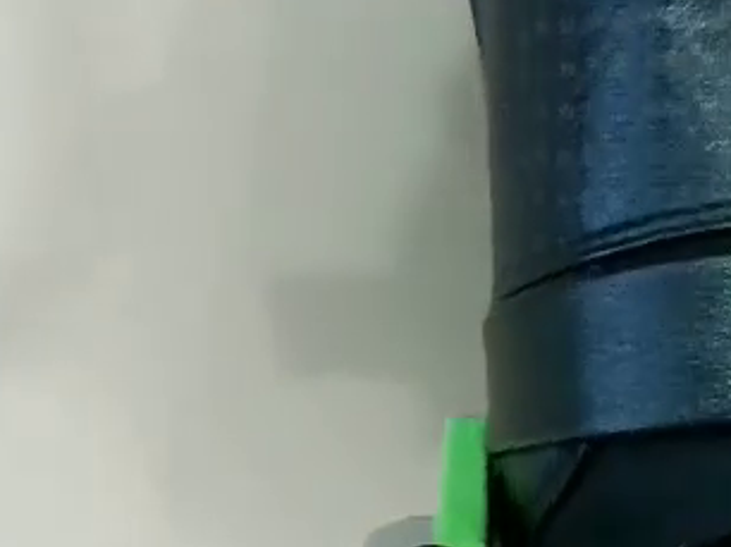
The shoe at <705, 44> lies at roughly 10 cm from the camera.
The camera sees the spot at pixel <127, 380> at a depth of 22 cm.
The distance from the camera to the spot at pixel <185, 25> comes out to 18 cm.
